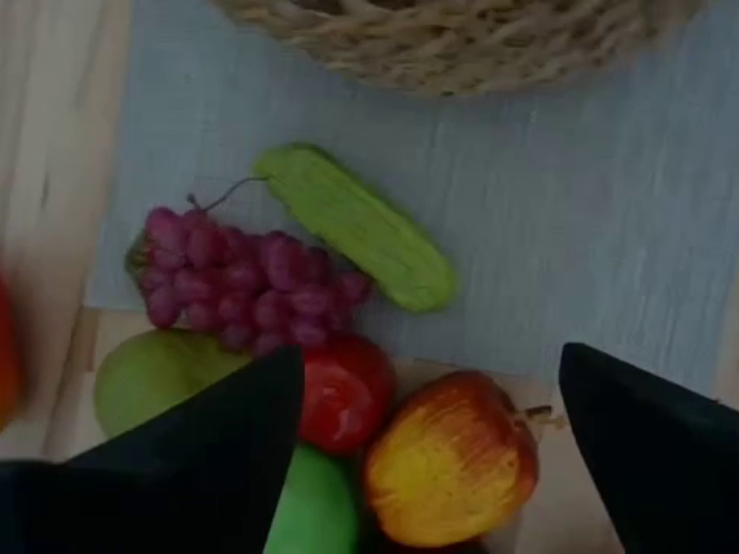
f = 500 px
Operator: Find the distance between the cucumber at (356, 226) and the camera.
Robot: About 254 mm.
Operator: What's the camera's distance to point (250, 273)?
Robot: Its depth is about 251 mm.
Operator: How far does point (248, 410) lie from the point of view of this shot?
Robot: 74 mm from the camera.
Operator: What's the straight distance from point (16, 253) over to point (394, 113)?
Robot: About 243 mm apart.
